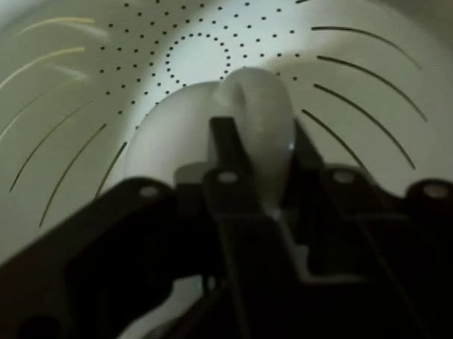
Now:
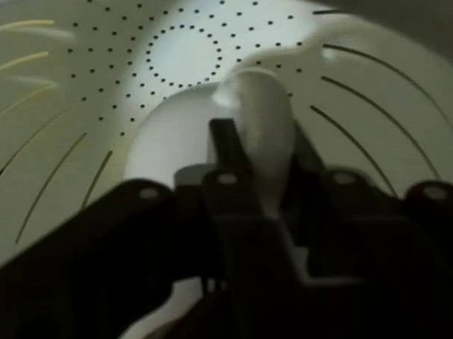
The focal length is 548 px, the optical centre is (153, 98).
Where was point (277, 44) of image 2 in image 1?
[278, 54]
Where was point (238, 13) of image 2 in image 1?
[249, 25]
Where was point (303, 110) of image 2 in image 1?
[299, 112]
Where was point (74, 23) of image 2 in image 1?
[110, 24]
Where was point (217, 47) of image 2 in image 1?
[227, 54]
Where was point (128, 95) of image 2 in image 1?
[146, 92]
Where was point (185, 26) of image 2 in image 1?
[202, 34]
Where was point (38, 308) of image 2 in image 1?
on the gripper
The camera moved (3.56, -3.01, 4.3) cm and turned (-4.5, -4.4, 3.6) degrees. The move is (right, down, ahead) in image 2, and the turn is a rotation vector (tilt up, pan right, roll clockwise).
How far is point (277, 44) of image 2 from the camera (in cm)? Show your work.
Same point in image 1: (278, 54)
Lens distortion: small
With the camera's turn undone = (278, 54) rotated by (4.5, 4.4, -3.6) degrees = (320, 0)
Disparity in y = 0 - 44 = -44 px
Pixels from centre = 0 - 98 = -98 px
Depth = (focal length * move down - pixels from centre * move ahead) / disparity = (548 * (-3.01) - (-98) * 4.3) / (-44) = (-1649.48 - (-421.4)) / (-44) = -1228.08 / (-44) = 27.9 cm
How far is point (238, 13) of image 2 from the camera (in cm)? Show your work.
Same point in image 1: (249, 25)
Lens distortion: small
With the camera's turn undone = (249, 25) rotated by (4.5, 4.4, -3.6) degrees = (288, -28)
Disparity in x = 288 - 238 = 50 px
Pixels from centre = 288 - 153 = 135 px
Depth = (focal length * move right - pixels from centre * move ahead) / disparity = (548 * 3.56 - 135 * 4.3) / 50 = (1950.88 - 580.5) / 50 = 1370.38 / 50 = 27.4 cm
